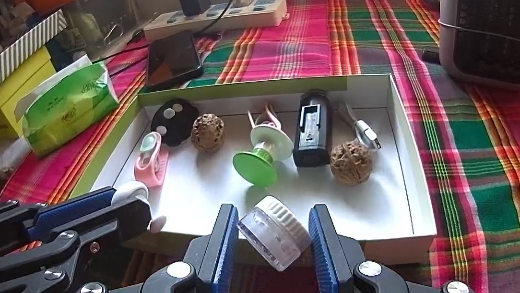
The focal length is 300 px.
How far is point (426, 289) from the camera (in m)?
0.069
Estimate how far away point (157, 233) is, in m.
0.151
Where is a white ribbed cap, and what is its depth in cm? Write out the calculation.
Location: (271, 205)
Edges: (262, 198), (309, 244)
Apparent span = sqrt((309 - 262)^2 + (244 - 198)^2) = 66 px
True span: about 2.5 cm
Depth = focal length * true span / apparent span = 300 * 2.5 / 66 = 11.4 cm
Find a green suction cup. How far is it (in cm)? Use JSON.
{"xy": [254, 164], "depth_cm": 19.3}
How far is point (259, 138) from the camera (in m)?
0.211
